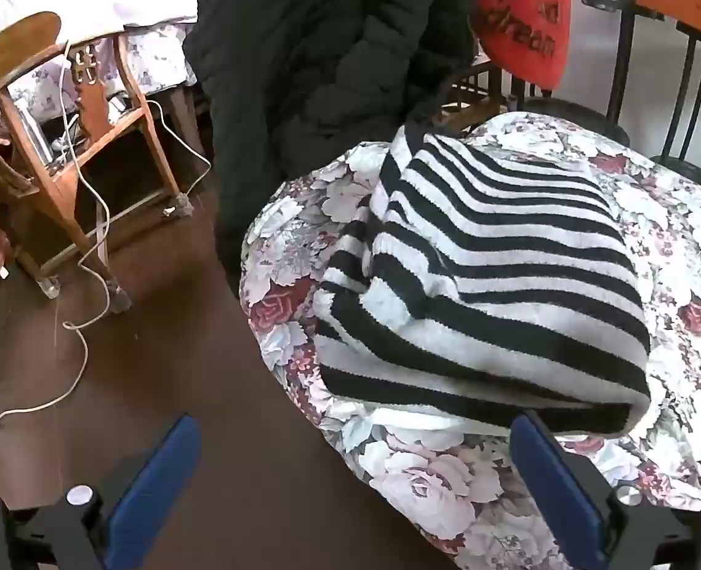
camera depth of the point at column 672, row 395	26cm.
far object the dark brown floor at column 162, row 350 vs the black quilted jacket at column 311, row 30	The dark brown floor.
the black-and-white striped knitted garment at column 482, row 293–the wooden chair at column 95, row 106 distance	96cm.
